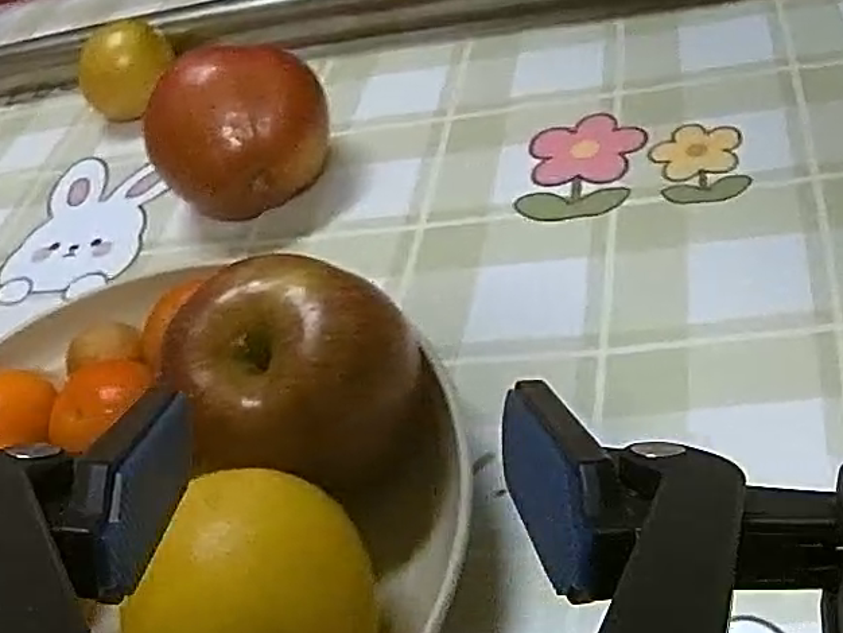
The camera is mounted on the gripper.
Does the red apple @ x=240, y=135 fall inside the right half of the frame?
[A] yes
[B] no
[B] no

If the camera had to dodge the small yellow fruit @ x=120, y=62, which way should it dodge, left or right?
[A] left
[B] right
[B] right

